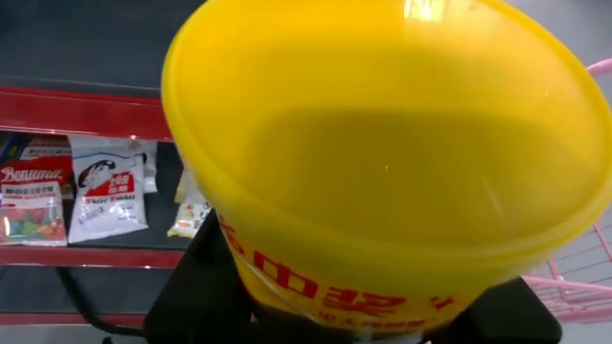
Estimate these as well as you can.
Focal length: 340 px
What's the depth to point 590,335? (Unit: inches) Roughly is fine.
About 46 in
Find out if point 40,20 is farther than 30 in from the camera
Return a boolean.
False
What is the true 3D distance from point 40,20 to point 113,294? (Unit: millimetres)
About 838 mm
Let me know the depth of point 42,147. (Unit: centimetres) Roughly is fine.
About 70 cm
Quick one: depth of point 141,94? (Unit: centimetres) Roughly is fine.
About 30 cm
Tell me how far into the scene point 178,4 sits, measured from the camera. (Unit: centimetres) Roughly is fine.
About 38 cm
